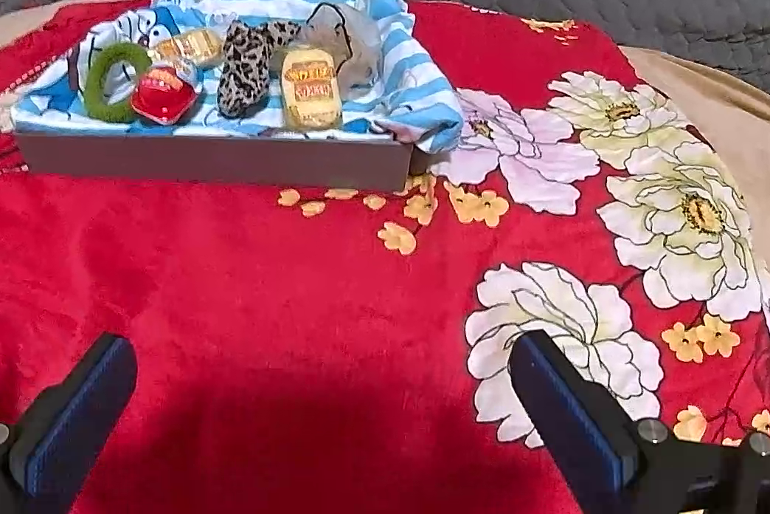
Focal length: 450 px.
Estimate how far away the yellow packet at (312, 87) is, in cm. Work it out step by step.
True span ≈ 4.0 cm
Endpoints: (281, 91), (338, 85)
Apparent span = √((338 − 281)² + (91 − 85)²) = 57 px
Distance from the camera = focal length × true span ÷ apparent span = 450 × 4.0 ÷ 57 = 31.6 cm
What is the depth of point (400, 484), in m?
0.153
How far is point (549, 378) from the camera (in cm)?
8.7
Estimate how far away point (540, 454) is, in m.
0.152
